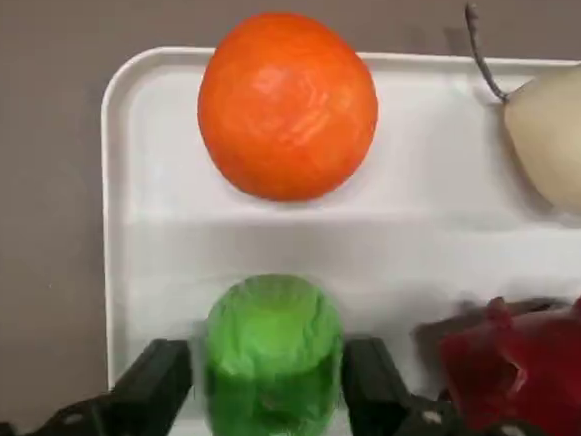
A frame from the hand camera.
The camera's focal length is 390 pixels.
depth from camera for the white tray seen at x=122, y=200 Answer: 198 mm.
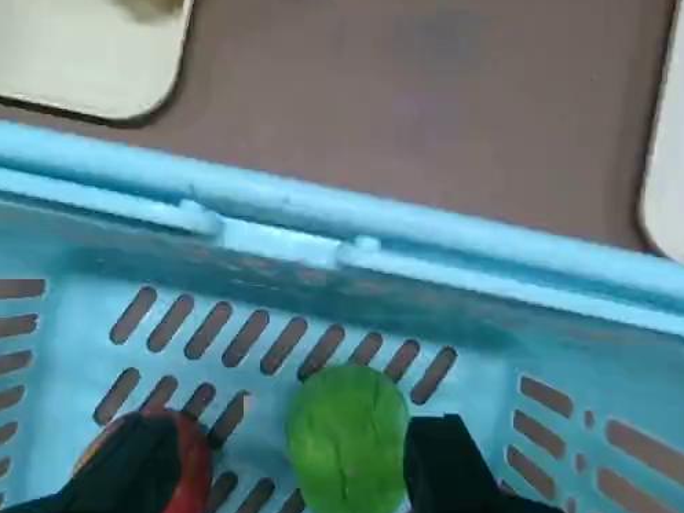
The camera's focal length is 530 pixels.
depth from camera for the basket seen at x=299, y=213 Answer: 128 mm.
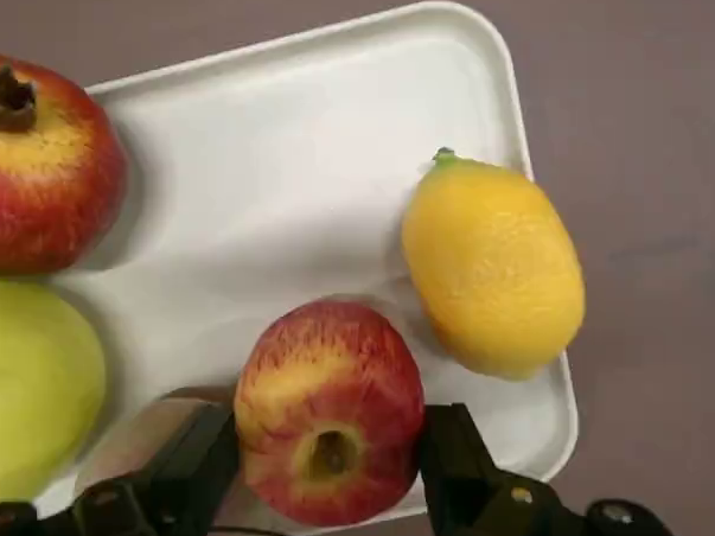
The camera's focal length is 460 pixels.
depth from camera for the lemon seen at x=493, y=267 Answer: 151 mm.
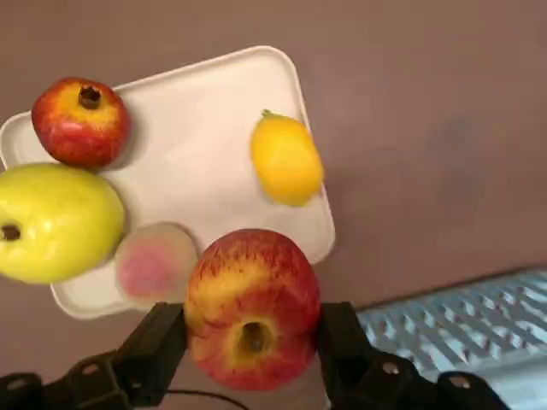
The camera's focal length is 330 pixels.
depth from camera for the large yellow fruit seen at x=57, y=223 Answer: 265 mm.
